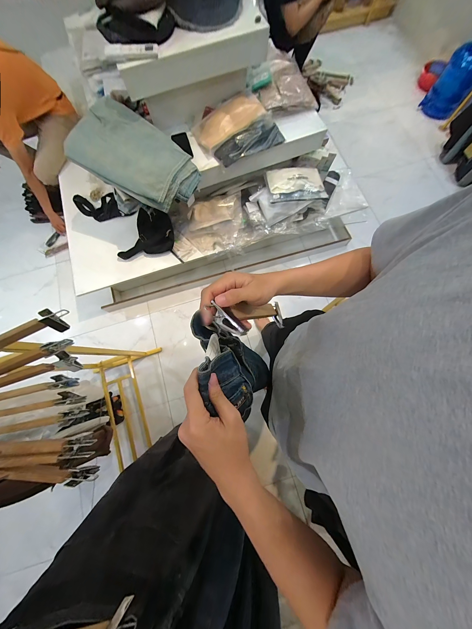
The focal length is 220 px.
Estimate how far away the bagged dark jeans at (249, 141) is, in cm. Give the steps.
Opposite edges: (220, 162), (277, 126)
True span ≈ 33.1 cm
Apparent span = √((277 - 220)² + (162 - 126)²) = 67 px
Distance = focal length × true span / apparent span = 220 × 33.1 / 67 = 108.7 cm
